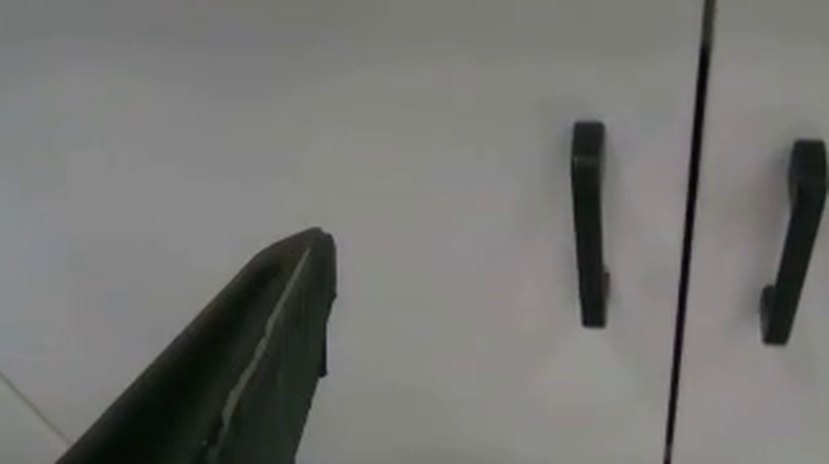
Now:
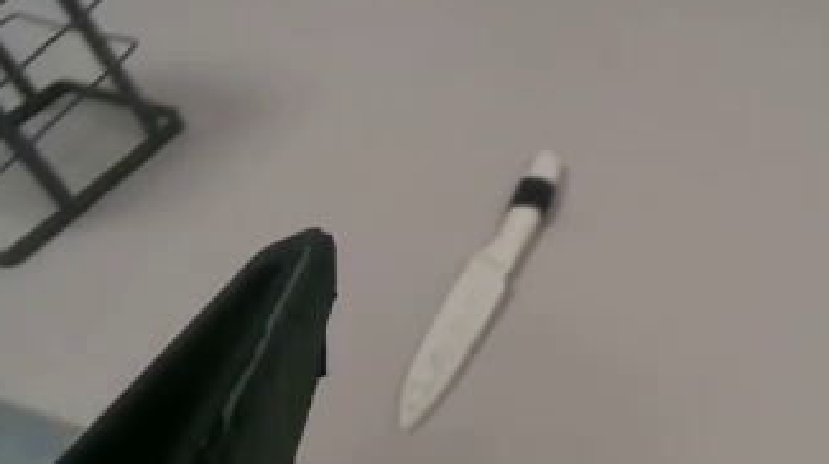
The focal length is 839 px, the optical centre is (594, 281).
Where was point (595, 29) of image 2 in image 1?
out of view
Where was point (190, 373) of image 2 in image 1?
on the gripper
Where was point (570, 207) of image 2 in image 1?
out of view
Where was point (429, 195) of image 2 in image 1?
out of view
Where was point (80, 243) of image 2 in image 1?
out of view
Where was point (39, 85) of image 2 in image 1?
out of view
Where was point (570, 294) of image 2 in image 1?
out of view
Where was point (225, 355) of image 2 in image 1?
on the gripper
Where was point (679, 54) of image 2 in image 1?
out of view
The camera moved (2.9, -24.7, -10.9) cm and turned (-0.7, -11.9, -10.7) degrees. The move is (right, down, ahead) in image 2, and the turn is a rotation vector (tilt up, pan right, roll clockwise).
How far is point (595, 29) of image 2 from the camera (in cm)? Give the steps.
Match in image 1: out of view, so can't triangulate
Depth ≈ 62.8 cm
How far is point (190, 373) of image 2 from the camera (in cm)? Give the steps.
Match in image 1: it moves with the camera, so can't triangulate
Depth ≈ 9.1 cm
